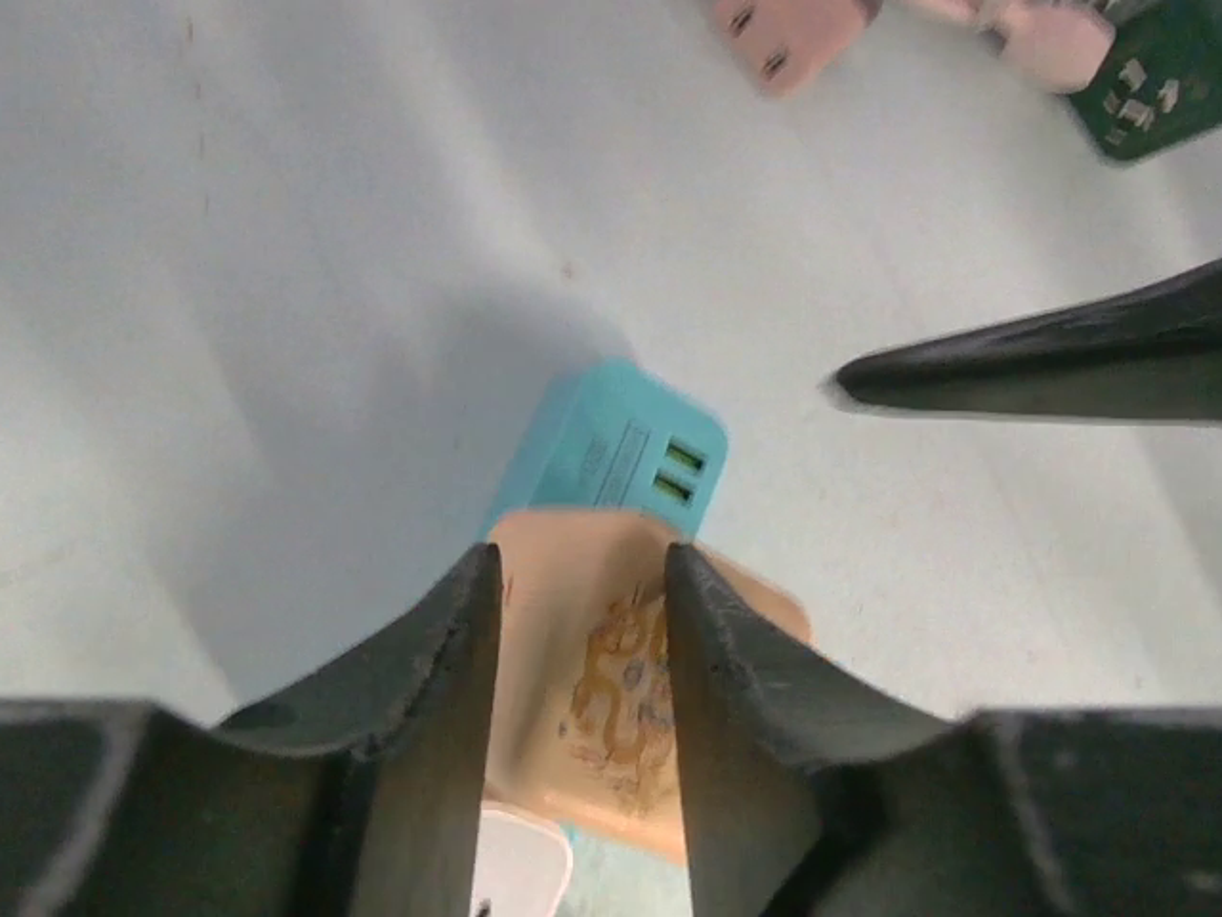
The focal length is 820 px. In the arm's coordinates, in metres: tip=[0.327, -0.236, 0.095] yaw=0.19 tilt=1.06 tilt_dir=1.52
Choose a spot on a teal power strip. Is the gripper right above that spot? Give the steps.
Teal power strip: at (621, 449)
Going straight down, the gripper lands at: (581, 557)
Gap right in the image ≈ 0.035 m
Gap up in the image ≈ 0.030 m
Image right, in the arm's axes = (cos(yaw), sin(yaw)) = (cos(0.19), sin(0.19)) = (0.982, 0.189)
Image up, in the arm's axes = (-sin(yaw), cos(yaw)) = (-0.189, 0.982)
Move = gap right × image right + gap up × image up = 0.035 × (0.982, 0.189) + 0.030 × (-0.189, 0.982) = (0.029, 0.036) m
Target = tip + move = (0.327, -0.236) + (0.029, 0.036) = (0.356, -0.200) m
Distance to move = √(0.029² + 0.036²) = 0.046 m
Lined up (within 0.02 m)? 0.046 ≥ 0.02, so no
